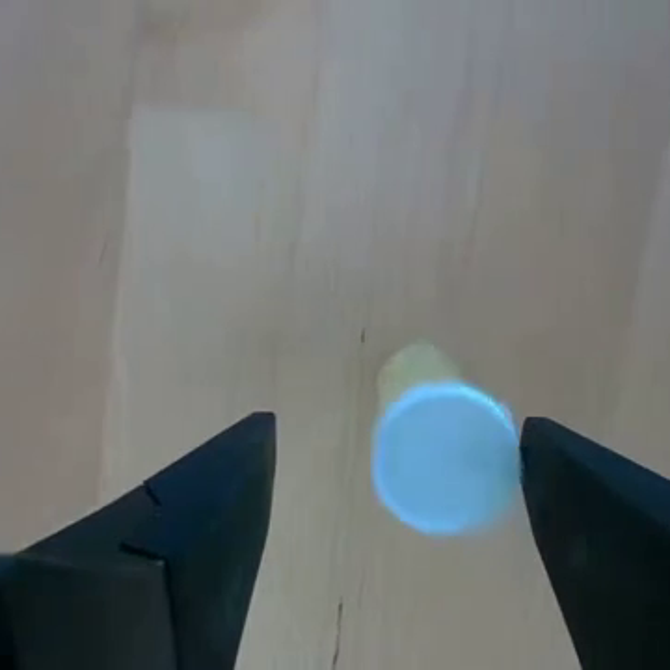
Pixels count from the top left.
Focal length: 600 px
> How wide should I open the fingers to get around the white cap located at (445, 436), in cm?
About 2.5 centimeters.
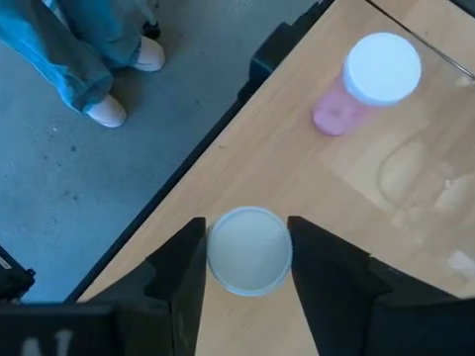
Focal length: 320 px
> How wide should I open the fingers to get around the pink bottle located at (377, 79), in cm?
About 2.1 centimeters.
